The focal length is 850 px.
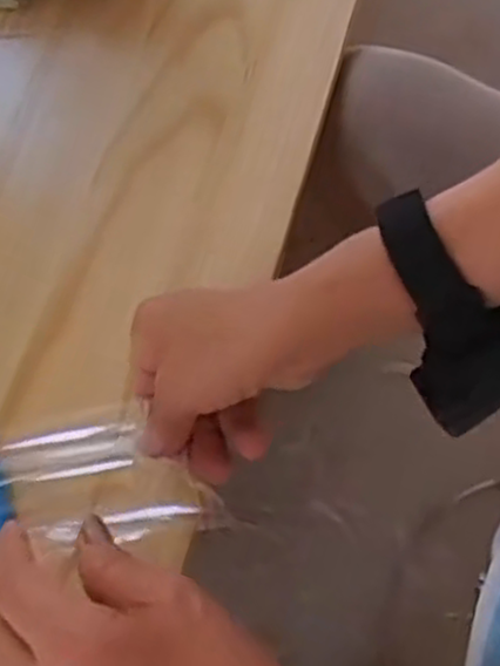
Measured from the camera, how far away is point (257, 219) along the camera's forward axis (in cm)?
53.5

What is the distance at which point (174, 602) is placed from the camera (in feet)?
1.175

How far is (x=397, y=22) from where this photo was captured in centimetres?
127.8

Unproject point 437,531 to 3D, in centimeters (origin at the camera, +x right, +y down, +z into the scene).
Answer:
(20.4, 21.5, 94.2)

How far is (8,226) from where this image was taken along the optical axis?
1.824 feet

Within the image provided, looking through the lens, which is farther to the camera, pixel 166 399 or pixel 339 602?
pixel 339 602

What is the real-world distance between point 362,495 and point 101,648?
653 mm

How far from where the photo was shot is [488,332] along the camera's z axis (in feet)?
1.191

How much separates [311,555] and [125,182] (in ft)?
1.772

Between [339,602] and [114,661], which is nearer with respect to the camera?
[114,661]

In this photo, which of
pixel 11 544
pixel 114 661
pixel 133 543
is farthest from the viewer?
pixel 133 543

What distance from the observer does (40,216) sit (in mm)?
556

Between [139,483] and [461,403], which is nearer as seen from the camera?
[461,403]

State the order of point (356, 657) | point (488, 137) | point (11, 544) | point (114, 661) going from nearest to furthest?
point (114, 661)
point (11, 544)
point (488, 137)
point (356, 657)

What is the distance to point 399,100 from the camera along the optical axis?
55.0 cm

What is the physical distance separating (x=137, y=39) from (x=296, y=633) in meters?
0.632

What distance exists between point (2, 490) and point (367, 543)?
577mm

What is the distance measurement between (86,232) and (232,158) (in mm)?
107

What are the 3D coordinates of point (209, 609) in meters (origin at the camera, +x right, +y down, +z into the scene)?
(-0.016, 0.112, 0.358)

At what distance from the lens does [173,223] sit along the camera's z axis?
1.795 feet

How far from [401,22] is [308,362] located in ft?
3.429

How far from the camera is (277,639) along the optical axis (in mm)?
913

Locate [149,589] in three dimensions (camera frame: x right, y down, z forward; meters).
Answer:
(-0.041, 0.105, 0.362)
